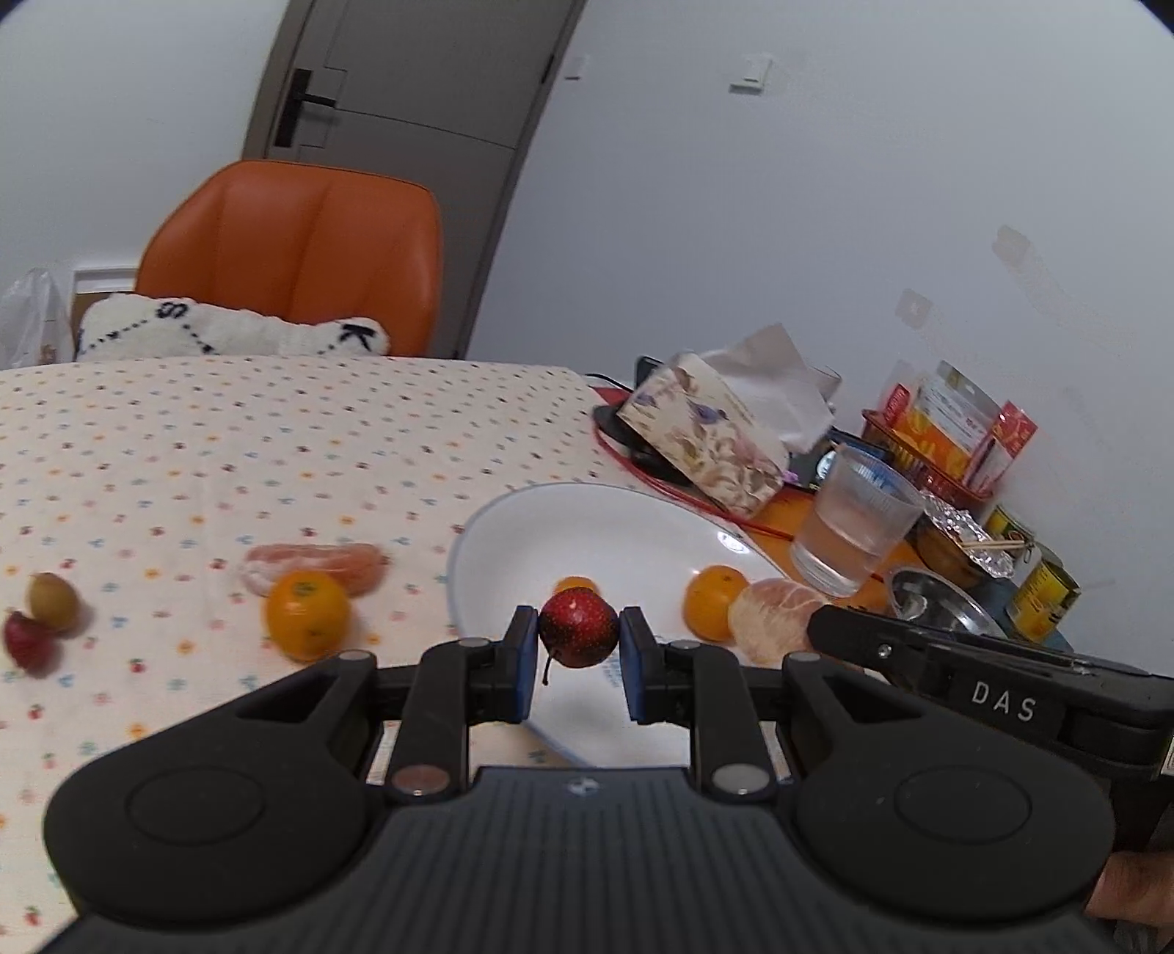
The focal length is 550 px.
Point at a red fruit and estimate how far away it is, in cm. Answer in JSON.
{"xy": [577, 624], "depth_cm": 14.7}
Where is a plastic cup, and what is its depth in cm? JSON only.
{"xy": [862, 511], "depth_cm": 37.1}
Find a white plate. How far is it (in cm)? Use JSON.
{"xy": [642, 548], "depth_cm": 33.2}
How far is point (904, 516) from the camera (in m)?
0.36
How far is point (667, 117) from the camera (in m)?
1.08
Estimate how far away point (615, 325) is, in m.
1.28
